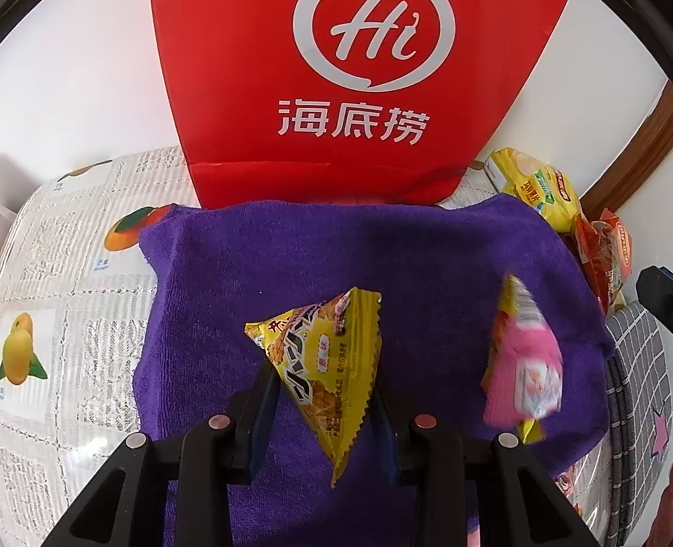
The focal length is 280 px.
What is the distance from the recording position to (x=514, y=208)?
0.24m

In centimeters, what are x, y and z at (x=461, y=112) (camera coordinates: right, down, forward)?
(8.5, -11.0, 15.5)

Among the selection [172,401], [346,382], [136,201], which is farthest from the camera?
[136,201]

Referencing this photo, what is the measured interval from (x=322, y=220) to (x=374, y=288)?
0.06 m

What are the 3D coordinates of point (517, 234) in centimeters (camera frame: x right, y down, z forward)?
(16.7, -3.9, 22.1)

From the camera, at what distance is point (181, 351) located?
12.8 centimetres

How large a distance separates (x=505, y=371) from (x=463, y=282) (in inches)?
3.71

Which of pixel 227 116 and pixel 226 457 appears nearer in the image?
pixel 226 457

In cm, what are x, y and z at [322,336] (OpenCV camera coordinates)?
(-0.4, 1.9, 8.5)

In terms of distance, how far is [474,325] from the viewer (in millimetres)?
193

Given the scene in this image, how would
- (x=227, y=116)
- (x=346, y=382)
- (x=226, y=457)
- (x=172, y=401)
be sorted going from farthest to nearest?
(x=227, y=116)
(x=172, y=401)
(x=346, y=382)
(x=226, y=457)

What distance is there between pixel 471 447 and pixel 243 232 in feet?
0.54

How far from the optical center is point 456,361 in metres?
0.18

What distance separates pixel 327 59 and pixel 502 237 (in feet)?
0.65

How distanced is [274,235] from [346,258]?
0.05 metres

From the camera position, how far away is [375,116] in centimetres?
15.7

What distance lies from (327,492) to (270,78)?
0.23m

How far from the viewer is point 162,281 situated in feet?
0.51

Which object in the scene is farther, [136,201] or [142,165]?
[142,165]

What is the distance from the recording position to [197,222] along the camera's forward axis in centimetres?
16.4

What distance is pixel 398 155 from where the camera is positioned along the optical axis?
189 millimetres

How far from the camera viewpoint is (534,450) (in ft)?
0.48

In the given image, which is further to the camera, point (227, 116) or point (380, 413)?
point (227, 116)
